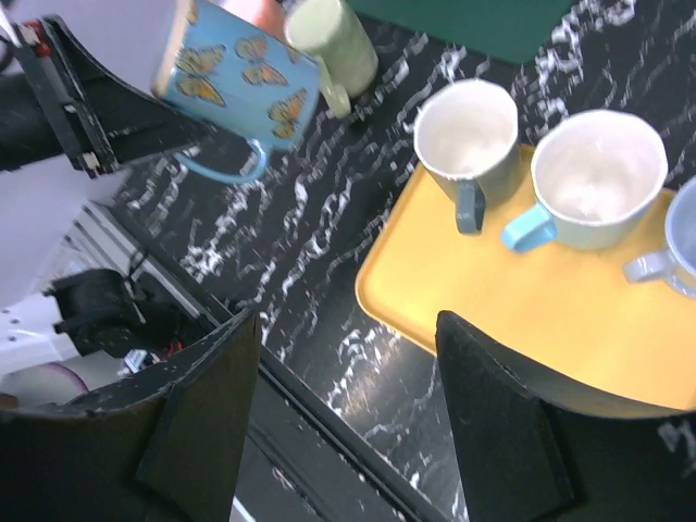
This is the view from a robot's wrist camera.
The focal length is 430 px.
How far laterally do the gripper fingers have to travel to be aligned with the pale green mug? Answer in m.
The left/right gap between the gripper fingers and the pale green mug measures 0.026 m left.
How far laterally do the gripper fingers have to travel to be aligned with the yellow tray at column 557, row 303? Answer in m.
The left/right gap between the gripper fingers and the yellow tray measures 0.185 m right.
